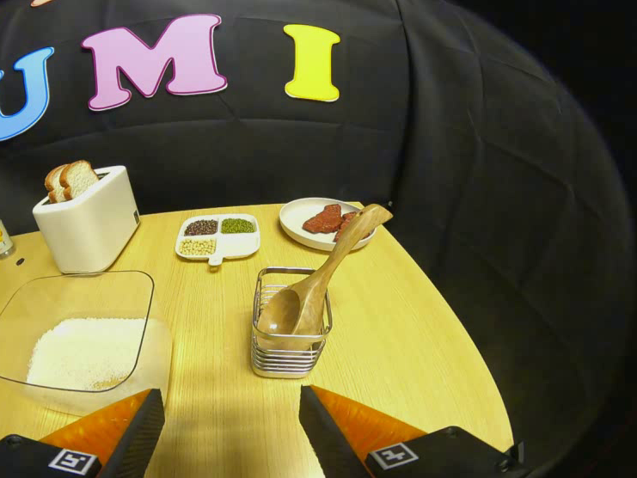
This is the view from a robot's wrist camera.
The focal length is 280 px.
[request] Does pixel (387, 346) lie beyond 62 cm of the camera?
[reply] no
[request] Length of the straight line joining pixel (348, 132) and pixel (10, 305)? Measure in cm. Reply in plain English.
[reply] The direct distance between pixel (348, 132) and pixel (10, 305) works out to 93.8 cm.
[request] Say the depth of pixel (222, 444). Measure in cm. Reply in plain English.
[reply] As far as I can tell, pixel (222, 444) is 19.0 cm from the camera.
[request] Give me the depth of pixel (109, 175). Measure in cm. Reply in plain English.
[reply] The photo places pixel (109, 175) at a depth of 39.9 cm.
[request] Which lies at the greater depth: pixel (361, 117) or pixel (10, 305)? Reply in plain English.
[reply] Between pixel (361, 117) and pixel (10, 305), the one lying at greater depth is pixel (361, 117).
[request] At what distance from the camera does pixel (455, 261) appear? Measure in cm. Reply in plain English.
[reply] The estimated depth of pixel (455, 261) from the camera is 88.6 cm.
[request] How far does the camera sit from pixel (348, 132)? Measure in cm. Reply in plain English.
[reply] Pixel (348, 132) appears at a camera distance of 82.6 cm.
